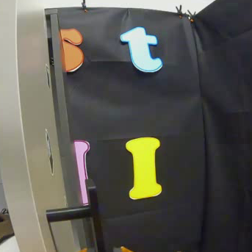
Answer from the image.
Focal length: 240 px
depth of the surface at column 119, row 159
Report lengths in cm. about 105.3cm
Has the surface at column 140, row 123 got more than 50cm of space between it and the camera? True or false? true
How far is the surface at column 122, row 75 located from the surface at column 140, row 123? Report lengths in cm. about 27.1cm
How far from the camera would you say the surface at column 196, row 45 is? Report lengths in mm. about 1185mm
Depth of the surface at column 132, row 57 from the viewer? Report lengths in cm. about 111.9cm
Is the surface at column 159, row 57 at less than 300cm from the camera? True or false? true
